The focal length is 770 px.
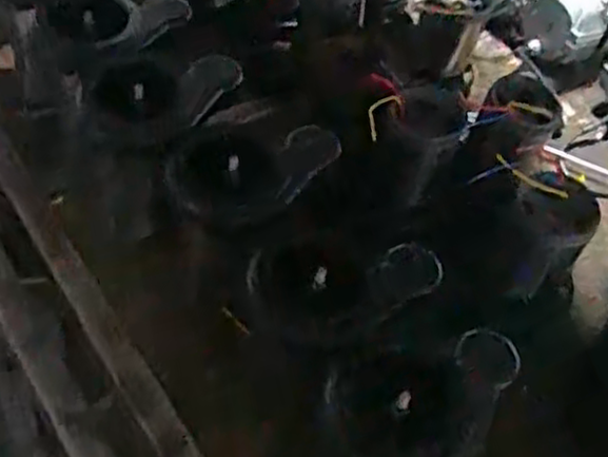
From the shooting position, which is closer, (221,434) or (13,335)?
(221,434)

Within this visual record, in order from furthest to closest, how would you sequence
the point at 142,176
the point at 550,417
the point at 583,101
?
the point at 583,101 → the point at 142,176 → the point at 550,417

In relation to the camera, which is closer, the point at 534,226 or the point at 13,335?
the point at 534,226

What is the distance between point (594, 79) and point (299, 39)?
486 millimetres

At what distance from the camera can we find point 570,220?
782 mm

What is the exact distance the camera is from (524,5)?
120.3cm

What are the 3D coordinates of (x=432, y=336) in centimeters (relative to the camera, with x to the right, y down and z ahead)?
(13.4, 11.1, 80.0)

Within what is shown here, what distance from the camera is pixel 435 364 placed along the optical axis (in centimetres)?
80.1

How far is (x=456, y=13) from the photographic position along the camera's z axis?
105.2cm

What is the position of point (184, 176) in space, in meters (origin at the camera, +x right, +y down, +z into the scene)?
(-0.127, -0.056, 0.830)

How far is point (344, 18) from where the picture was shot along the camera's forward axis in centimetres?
104.2

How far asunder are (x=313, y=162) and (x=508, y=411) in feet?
1.07

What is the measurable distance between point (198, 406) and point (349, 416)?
15.3 cm

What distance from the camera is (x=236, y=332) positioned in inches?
31.55

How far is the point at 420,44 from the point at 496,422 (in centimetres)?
53.9

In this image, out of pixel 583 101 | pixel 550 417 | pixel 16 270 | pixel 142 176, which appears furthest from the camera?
pixel 583 101

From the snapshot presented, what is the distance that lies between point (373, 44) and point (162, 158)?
0.38 metres

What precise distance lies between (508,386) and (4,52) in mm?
777

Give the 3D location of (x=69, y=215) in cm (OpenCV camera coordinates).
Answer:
(-27.9, -1.6, 93.1)

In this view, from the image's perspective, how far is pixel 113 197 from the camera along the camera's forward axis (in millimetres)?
919

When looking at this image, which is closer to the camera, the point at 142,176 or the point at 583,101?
the point at 142,176

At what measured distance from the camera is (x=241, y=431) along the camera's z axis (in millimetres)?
801

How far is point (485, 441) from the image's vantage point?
0.79m
